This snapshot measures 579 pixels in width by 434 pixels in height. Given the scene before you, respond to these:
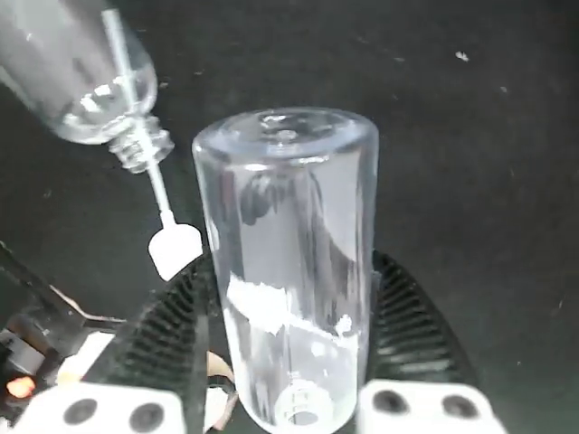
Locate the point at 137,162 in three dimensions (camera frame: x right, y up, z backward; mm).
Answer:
(-54, 18, -151)

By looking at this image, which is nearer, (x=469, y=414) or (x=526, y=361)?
(x=469, y=414)

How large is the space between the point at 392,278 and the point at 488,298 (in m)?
0.115

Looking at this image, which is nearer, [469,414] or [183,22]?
[469,414]

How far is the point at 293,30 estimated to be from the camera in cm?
14.2

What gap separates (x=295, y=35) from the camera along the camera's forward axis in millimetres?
143

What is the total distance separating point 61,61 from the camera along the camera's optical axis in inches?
5.06

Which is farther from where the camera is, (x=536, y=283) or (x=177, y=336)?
(x=536, y=283)

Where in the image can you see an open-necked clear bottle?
(289, 235)

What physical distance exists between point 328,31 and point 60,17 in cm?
8.5

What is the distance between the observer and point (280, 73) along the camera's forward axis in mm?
151

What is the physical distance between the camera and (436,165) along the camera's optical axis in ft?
0.539

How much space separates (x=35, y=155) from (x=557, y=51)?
0.688 feet

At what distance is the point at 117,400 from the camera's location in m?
0.076

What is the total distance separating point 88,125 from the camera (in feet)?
0.453

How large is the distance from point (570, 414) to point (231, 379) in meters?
0.209

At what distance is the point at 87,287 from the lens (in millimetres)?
232

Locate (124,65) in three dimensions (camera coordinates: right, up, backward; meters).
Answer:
(-0.054, 0.049, -0.138)
